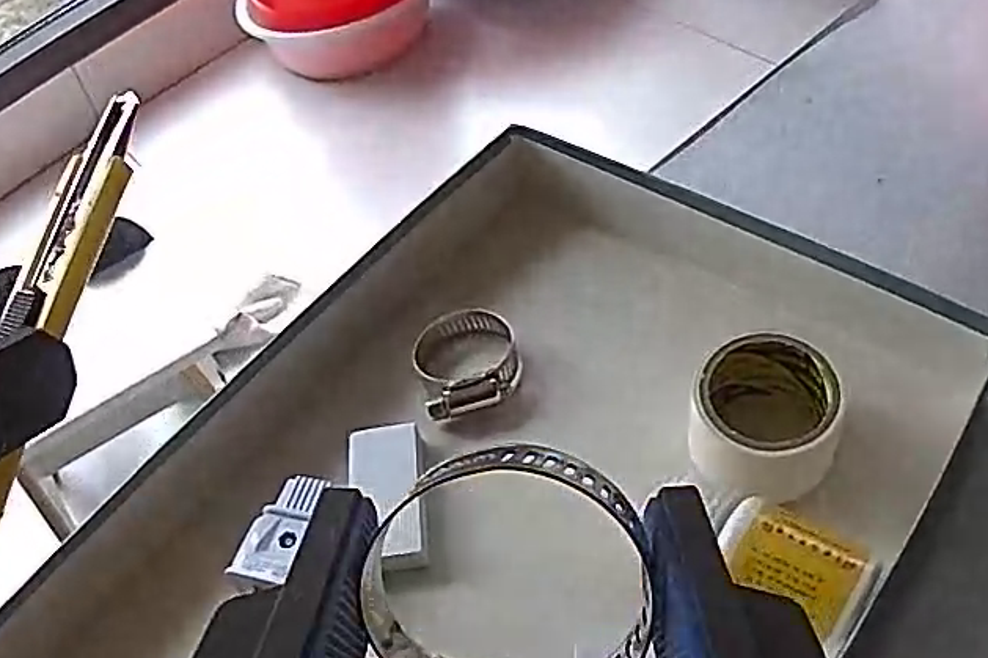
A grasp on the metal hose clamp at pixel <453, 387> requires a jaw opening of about 37 millimetres.
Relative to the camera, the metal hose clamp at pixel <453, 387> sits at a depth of 316 millimetres.
